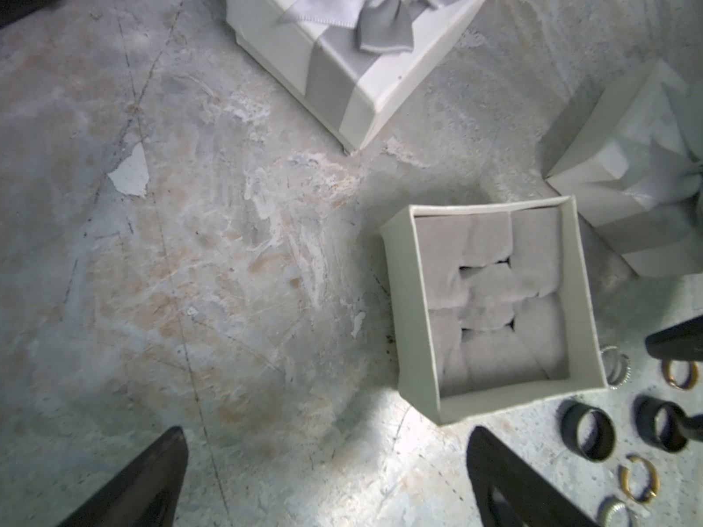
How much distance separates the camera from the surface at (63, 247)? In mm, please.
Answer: Approx. 106 mm
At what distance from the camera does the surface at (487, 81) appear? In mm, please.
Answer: Approx. 169 mm
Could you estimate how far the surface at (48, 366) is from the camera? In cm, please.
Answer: Approx. 10.0 cm
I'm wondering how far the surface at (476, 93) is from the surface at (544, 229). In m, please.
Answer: Approx. 0.081 m
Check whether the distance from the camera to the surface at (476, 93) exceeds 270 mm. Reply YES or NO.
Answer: NO
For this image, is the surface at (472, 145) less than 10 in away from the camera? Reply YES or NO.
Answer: YES
